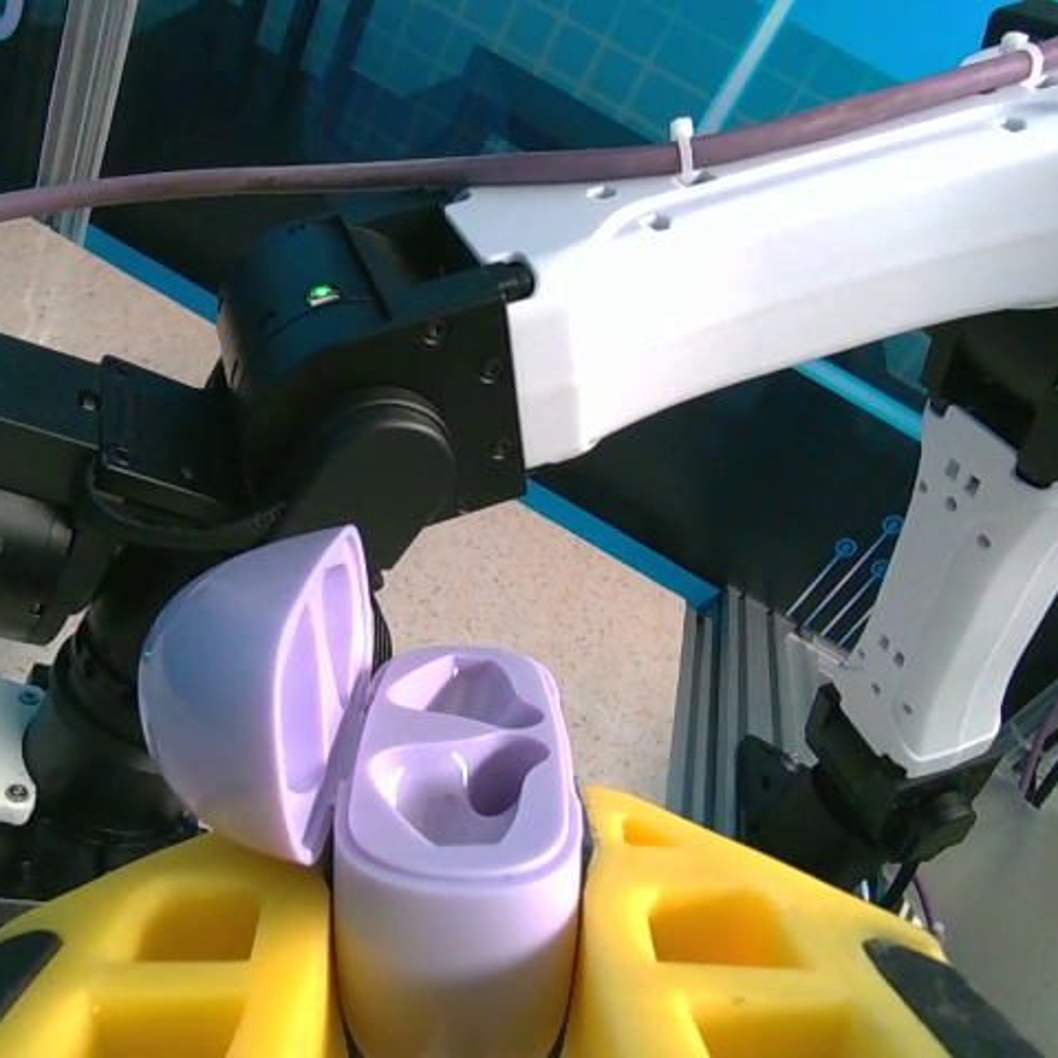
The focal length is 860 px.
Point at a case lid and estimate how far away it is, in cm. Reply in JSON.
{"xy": [243, 702], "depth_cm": 6.9}
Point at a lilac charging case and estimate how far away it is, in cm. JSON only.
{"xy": [457, 871], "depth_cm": 6.3}
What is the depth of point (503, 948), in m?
0.064
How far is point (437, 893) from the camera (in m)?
0.062
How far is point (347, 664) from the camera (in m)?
0.083
